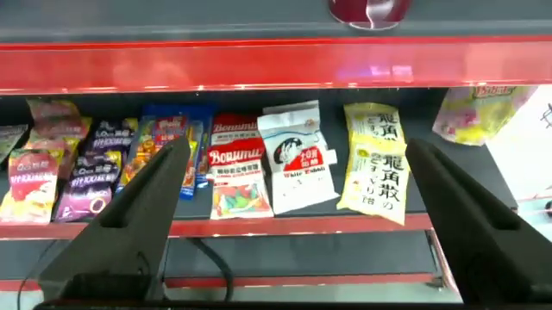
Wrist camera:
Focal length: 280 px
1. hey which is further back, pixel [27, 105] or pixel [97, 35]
pixel [27, 105]
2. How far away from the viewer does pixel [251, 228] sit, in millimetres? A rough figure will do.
586 millimetres
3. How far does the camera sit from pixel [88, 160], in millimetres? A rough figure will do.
638 millimetres
